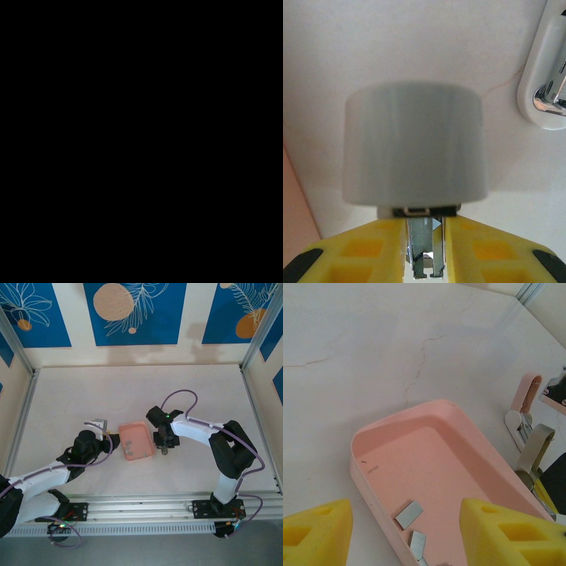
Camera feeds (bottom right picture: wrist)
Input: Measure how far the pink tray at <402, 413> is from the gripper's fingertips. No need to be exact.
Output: Roughly 13 cm.
